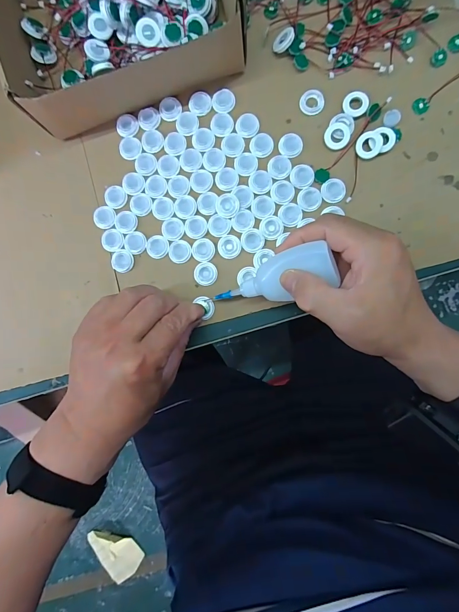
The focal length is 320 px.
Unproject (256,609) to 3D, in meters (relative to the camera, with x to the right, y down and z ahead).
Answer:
(0.020, 0.222, 0.235)

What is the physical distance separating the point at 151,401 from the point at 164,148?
0.243 metres

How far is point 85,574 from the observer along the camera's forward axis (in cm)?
105.5

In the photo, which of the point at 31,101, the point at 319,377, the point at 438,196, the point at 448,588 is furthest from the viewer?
the point at 319,377

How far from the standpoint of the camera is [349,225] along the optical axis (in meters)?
0.234

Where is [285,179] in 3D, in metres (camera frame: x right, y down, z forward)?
(0.054, -0.122, 0.309)

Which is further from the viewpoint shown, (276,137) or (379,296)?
(276,137)

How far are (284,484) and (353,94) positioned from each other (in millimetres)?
399

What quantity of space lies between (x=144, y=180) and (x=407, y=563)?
1.282 feet

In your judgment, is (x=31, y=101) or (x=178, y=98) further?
(x=178, y=98)

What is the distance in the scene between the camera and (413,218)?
11.77 inches

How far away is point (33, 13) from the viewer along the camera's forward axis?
334mm

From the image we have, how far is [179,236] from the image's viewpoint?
1.044 ft

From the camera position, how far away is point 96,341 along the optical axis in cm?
24.8

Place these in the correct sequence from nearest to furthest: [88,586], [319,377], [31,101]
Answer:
[31,101], [319,377], [88,586]

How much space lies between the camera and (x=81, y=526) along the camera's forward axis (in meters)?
1.049

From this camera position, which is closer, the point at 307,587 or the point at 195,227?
the point at 307,587

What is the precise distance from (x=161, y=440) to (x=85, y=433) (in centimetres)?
20.1

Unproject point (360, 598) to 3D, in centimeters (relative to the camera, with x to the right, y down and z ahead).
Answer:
(8.9, 19.9, 21.8)

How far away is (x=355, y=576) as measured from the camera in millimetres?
229

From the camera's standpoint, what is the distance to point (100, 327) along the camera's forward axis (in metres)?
0.256

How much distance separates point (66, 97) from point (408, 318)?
0.330 meters

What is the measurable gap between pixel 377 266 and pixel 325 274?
0.121 feet
